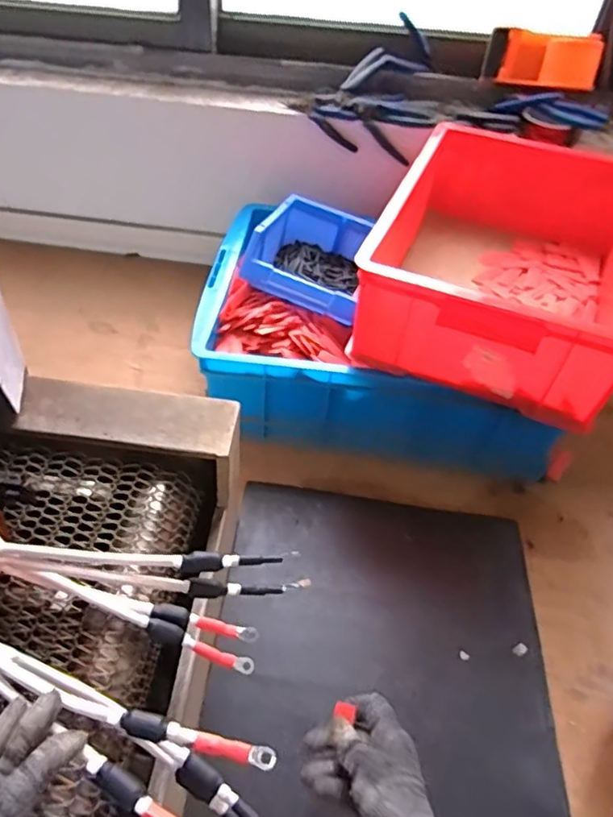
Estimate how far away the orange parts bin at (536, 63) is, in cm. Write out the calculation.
Edges: (485, 55), (601, 63)
Physical span ≈ 17.1 cm
Span in the image = √((601 - 485)² + (63 - 55)²) = 116 px
Focal length ≈ 590 px
Distance = focal length × physical span / span in the image = 590 × 17.1 / 116 = 87.0 cm
